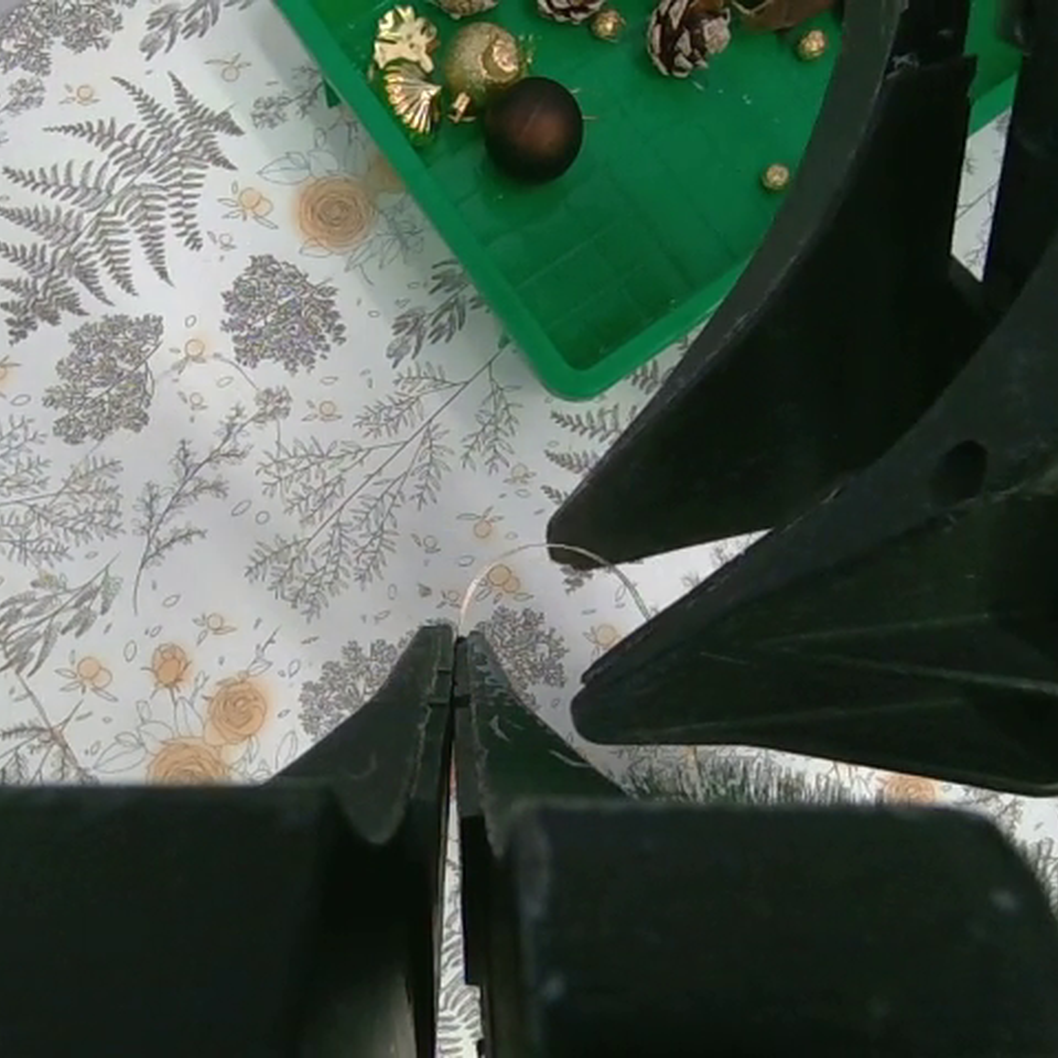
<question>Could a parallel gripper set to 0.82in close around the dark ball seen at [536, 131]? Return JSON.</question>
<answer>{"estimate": false}</answer>
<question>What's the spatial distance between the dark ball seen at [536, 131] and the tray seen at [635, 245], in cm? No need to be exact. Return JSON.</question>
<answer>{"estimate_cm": 8}</answer>
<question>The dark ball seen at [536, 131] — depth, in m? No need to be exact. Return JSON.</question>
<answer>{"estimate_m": 0.40}</answer>
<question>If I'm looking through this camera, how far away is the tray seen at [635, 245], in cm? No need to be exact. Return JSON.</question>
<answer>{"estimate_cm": 44}</answer>
